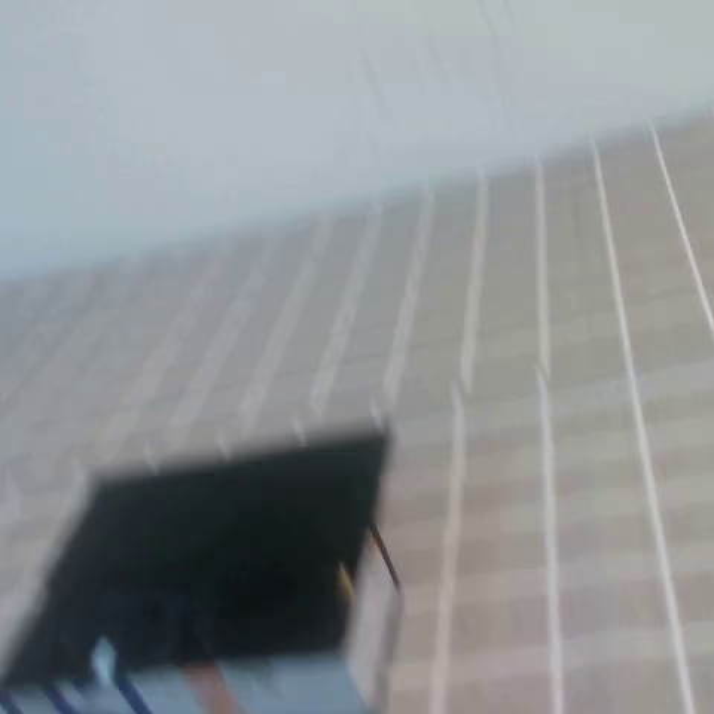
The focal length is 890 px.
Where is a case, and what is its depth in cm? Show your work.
Position in the image: (225, 552)
Endpoints: (49, 571), (394, 571)
Size in the image = 394 - 49 = 345 px
Physical size: about 16.8 cm
Depth = focal length * physical size / size in the image = 890 * 16.8 / 345 = 43.3 cm
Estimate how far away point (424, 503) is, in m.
0.47
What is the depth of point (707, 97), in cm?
80.2
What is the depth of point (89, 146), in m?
0.85
